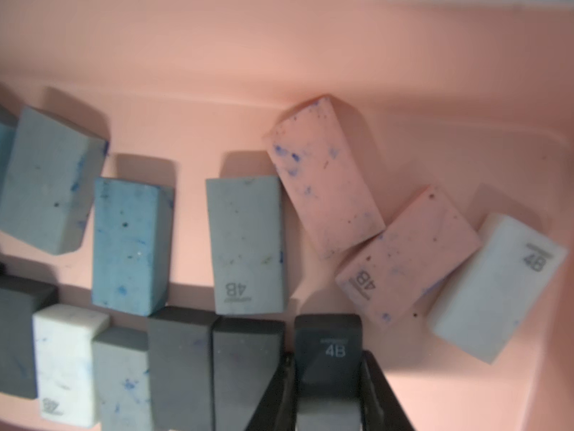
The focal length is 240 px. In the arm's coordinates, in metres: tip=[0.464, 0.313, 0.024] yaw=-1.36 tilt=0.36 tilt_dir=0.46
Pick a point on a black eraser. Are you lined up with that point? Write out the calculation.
Black eraser: at (328, 343)
Going straight down, the gripper lands at: (322, 360)
Gap right in the image ≈ 0.003 m
Gap up in the image ≈ 0.014 m
Image right, in the arm's axes = (cos(yaw), sin(yaw)) = (cos(-1.36), sin(-1.36)) = (0.209, -0.978)
Image up, in the arm's axes = (-sin(yaw), cos(yaw)) = (0.978, 0.209)
Move = gap right × image right + gap up × image up = 0.003 × (0.209, -0.978) + 0.014 × (0.978, 0.209) = (0.014, 0.000) m
New position = tip + move = (0.464, 0.313) + (0.014, 0.000) = (0.478, 0.313) m
Distance to move = √(0.014² + 0.000²) = 0.014 m
Lined up (within 0.02 m)? 0.014 < 0.02, so yes
